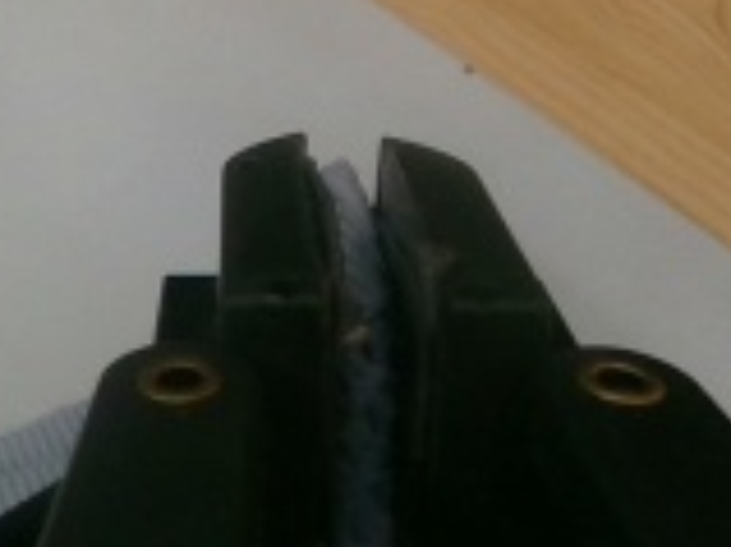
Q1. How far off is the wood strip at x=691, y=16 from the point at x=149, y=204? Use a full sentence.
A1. A string stretched from the point at x=149, y=204 to the wood strip at x=691, y=16 would measure 174 mm.

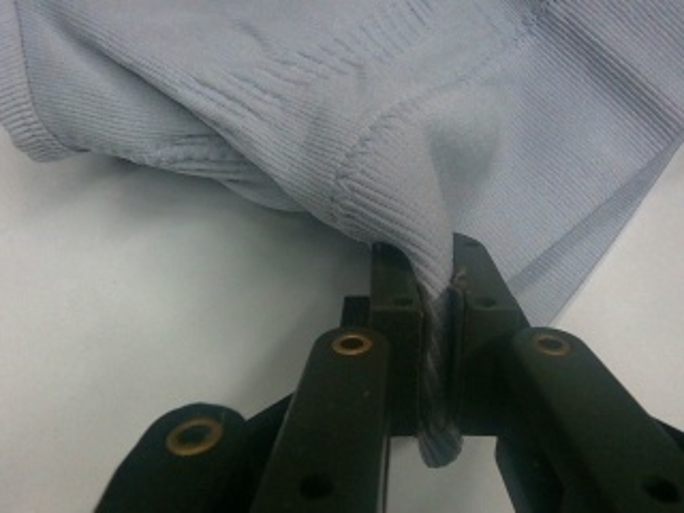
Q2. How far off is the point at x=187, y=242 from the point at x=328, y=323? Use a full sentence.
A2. A string stretched from the point at x=328, y=323 to the point at x=187, y=242 would measure 49 mm.

